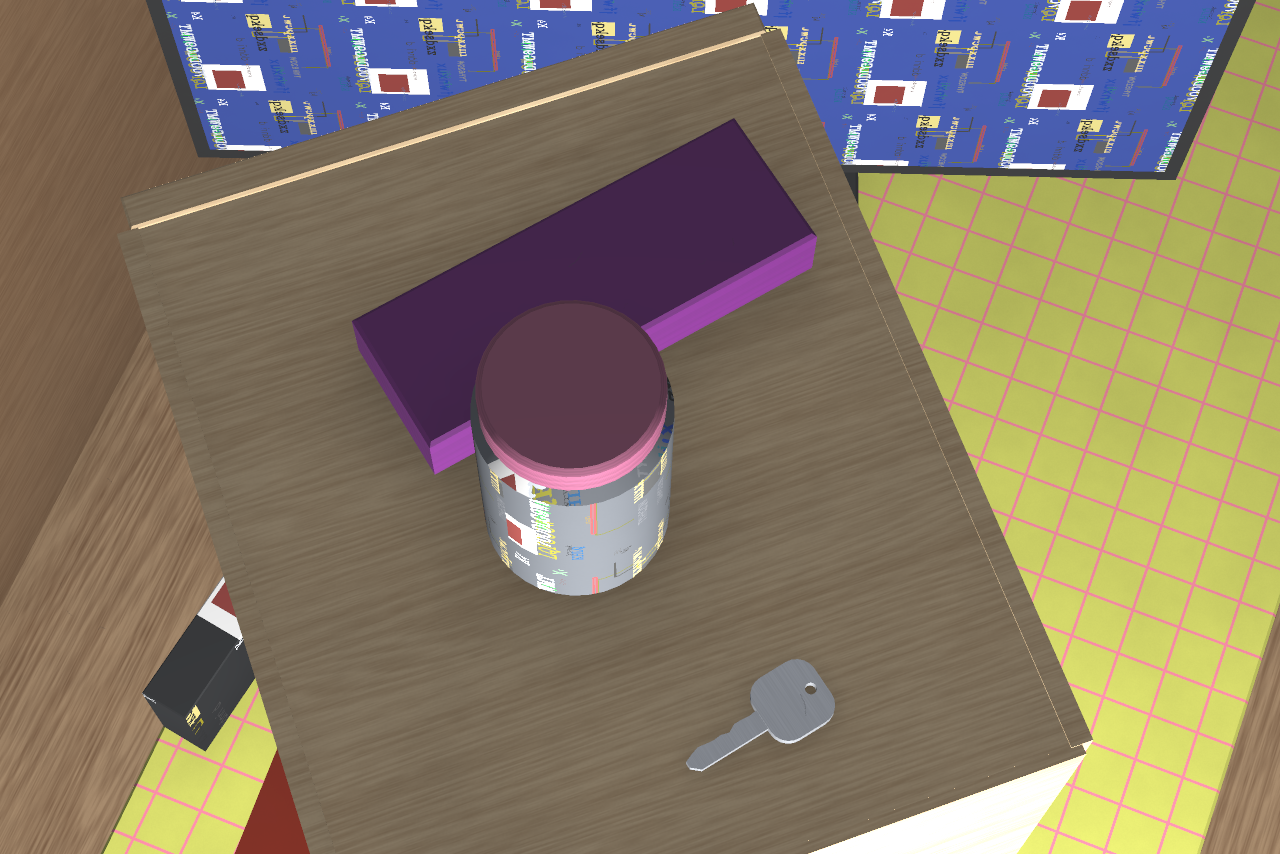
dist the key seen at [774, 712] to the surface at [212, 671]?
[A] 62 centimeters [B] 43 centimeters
[A]
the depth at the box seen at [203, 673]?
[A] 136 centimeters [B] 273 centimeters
[A]
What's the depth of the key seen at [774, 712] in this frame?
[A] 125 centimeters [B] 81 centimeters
[B]
